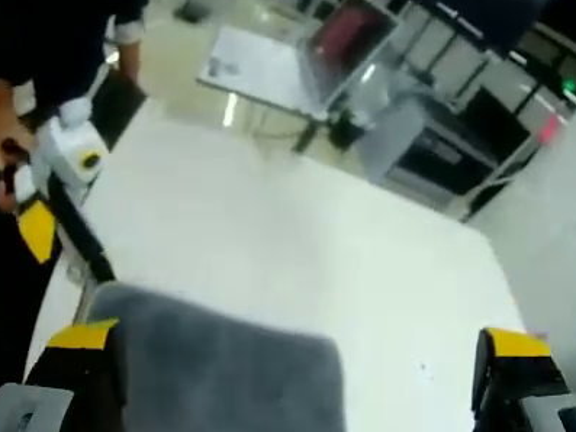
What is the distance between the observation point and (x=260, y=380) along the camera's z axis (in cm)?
33.1

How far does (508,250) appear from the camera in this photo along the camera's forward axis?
214.8 centimetres

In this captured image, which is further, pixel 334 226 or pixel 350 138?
pixel 350 138

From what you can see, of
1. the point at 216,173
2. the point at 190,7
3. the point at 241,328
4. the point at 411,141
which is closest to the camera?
the point at 241,328

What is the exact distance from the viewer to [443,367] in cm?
49.1

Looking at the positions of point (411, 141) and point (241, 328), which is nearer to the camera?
point (241, 328)

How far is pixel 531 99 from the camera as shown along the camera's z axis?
2.571 m

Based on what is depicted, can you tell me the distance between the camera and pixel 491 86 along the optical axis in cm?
309.5

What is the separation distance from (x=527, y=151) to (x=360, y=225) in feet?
7.728

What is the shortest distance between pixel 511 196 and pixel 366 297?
2.478m

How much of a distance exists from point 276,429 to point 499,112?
389.9cm

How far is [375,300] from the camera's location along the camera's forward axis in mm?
524

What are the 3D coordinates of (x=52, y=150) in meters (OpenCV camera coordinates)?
(-0.242, -0.062, 0.242)

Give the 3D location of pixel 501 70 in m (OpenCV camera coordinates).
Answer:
(2.783, -1.833, 2.950)

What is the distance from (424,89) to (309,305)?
2.326 m

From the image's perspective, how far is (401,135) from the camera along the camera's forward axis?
218.2cm

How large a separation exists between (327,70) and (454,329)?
2.078ft

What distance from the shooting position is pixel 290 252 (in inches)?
19.77

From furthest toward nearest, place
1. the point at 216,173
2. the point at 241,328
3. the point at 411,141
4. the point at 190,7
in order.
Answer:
the point at 190,7 → the point at 411,141 → the point at 216,173 → the point at 241,328

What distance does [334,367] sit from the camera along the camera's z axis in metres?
0.386

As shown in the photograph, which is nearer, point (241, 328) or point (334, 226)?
point (241, 328)

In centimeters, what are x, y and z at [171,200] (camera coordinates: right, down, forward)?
(-17.7, -2.1, 44.7)

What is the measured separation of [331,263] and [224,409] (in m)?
0.314
